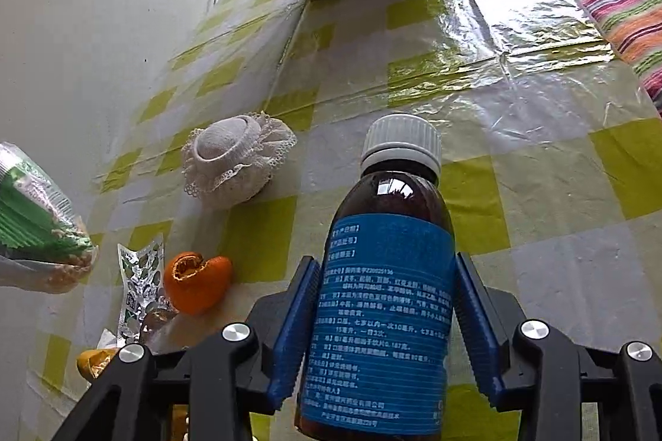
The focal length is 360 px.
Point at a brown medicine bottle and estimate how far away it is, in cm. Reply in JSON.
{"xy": [391, 230], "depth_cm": 10.1}
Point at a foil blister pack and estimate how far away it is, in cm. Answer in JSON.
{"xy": [140, 289], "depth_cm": 19.6}
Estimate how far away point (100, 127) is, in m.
0.544
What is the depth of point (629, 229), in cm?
13.5
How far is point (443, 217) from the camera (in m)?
0.113
